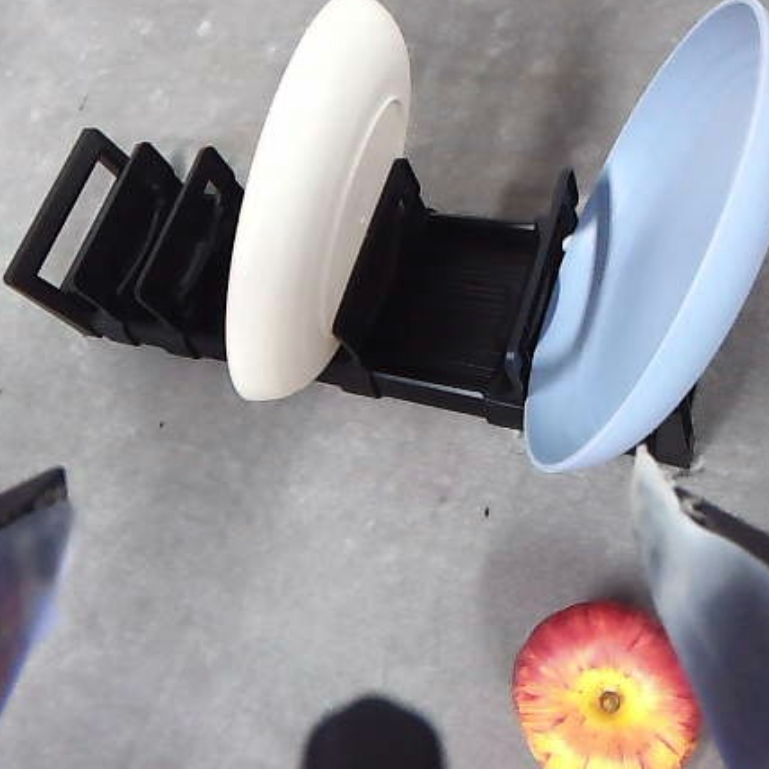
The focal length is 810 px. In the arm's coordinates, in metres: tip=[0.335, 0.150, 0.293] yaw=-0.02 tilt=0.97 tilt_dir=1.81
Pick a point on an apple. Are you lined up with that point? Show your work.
Apple: pixel (608, 689)
Going straight down, the gripper lands at: (552, 686)
Offset right in the picture ≈ 0.019 m
Offset up in the picture ≈ -0.001 m
Picture right, in the arm's axes = (cos(yaw), sin(yaw)) = (cos(-0.02), sin(-0.02)) = (1.000, -0.020)
Picture up, in the arm's axes = (-sin(yaw), cos(yaw)) = (0.020, 1.000)
Move = offset right × picture right + offset up × picture up = 0.019 × (1.000, -0.020) + (-0.001) × (0.020, 1.000) = (0.019, -0.001) m
Goal = tip + move = (0.335, 0.150) + (0.019, -0.001) = (0.354, 0.149) m
Distance to move = √(0.019² + (-0.001)²) = 0.019 m
Lined up (within 0.02 m)? 0.019 < 0.02, so yes
